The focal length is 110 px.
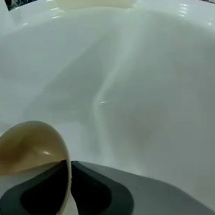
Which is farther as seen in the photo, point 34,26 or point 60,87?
point 60,87

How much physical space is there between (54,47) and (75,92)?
68mm

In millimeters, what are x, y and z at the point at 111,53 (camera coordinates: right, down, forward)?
(8, -66, 131)

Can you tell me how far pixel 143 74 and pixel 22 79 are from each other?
15.5 cm

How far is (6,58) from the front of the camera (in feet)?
0.295

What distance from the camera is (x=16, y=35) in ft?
0.265

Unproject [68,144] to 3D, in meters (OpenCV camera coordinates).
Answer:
(-0.055, 0.057, 0.152)

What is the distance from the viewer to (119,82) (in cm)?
14.9

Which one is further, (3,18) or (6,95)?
(6,95)

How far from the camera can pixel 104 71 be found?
0.143m

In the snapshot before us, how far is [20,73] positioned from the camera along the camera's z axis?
109mm

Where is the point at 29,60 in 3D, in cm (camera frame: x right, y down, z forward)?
(-9.1, -6.1, 10.4)

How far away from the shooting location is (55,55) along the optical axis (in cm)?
11.2

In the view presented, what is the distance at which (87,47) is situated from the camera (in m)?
0.118

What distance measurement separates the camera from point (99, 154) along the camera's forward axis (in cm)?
15.2

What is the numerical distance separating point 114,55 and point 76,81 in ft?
0.192

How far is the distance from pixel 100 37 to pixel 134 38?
0.126 feet

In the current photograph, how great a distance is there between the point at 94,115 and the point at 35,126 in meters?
0.087

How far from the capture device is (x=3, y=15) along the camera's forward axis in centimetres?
7.3

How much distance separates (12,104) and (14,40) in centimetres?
10.1
